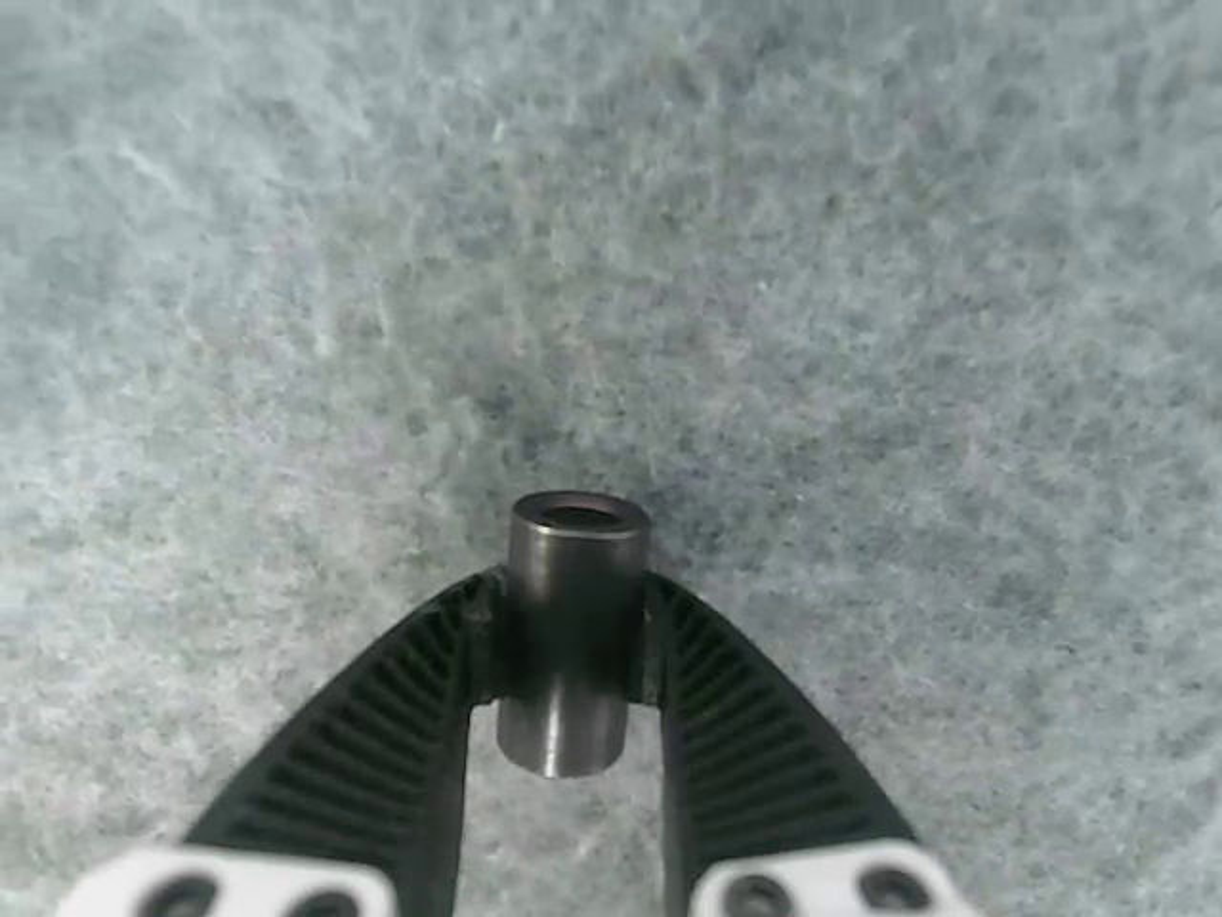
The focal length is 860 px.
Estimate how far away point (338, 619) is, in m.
0.133
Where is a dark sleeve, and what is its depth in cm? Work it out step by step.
Location: (573, 572)
Endpoints: (564, 775), (581, 491)
Span in the image = sqrt((581 - 564)^2 + (775 - 491)^2) = 285 px
Real span: about 3.8 cm
Depth = focal length * real span / span in the image = 860 * 3.8 / 285 = 11.5 cm
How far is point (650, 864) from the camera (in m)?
0.139
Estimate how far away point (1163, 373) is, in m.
0.118
